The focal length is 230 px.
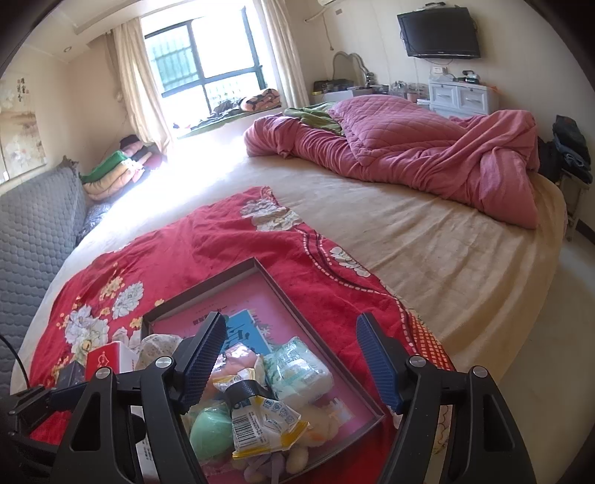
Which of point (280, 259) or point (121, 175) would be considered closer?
point (280, 259)

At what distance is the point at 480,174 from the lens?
0.37 metres

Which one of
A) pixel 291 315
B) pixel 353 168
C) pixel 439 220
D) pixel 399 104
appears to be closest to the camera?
pixel 291 315

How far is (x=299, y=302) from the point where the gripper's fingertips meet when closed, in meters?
0.19

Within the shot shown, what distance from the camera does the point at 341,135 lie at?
79.0 centimetres

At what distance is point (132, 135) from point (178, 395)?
299.5 cm

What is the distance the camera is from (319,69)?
2501 mm

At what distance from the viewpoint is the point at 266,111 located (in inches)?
102.42

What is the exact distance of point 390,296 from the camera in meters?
0.28

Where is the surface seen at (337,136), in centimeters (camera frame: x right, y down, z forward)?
(16.6, -44.3, 77.0)

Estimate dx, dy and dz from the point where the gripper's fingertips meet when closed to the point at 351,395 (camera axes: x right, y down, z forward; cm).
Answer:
(5.9, 10.6, 6.8)

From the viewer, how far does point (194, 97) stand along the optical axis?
2.62 m

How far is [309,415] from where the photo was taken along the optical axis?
169mm

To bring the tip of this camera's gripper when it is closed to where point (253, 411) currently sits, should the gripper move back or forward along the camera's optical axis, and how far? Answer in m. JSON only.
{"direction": "forward", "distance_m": 0.022}

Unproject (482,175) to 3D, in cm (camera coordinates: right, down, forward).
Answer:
(42.2, -17.6, 35.8)

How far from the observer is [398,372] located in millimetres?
70

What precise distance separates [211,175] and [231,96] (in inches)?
111.94

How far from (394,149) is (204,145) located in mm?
2626

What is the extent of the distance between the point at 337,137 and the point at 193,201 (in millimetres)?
583

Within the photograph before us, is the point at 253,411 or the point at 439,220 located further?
the point at 439,220

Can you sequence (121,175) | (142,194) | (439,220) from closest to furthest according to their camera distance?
(439,220) → (142,194) → (121,175)

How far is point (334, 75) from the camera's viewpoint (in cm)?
252.2

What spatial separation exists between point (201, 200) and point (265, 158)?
418mm

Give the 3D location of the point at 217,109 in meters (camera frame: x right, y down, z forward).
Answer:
(-1.115, -2.152, 2.773)

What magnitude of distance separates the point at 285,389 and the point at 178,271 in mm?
371

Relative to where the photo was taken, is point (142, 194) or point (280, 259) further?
point (142, 194)

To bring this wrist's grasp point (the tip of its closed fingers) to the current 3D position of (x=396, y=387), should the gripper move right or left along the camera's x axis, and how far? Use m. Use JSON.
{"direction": "right", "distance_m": 0.036}
